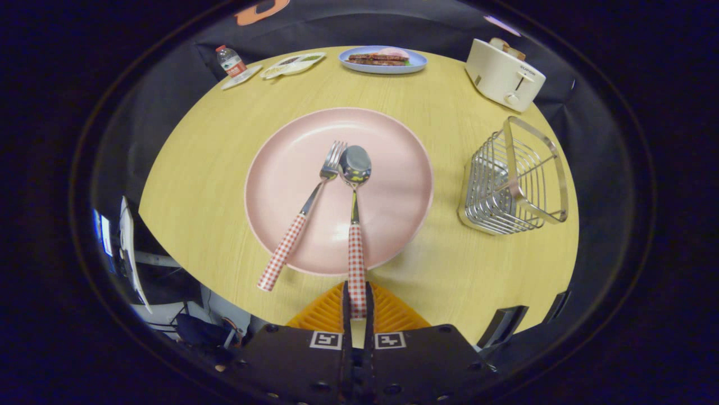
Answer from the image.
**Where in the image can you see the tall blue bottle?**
no tall blue bottle in view

**Locate the fork and estimate the distance from the camera (centimetres).**
x=303, y=211, 17.4 centimeters

**What distance is the spoon from the camera at in centimetres?**
19.0 centimeters

**Do you have the pink plate in sight? Return a boolean.**
true

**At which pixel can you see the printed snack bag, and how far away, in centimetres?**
not in the image

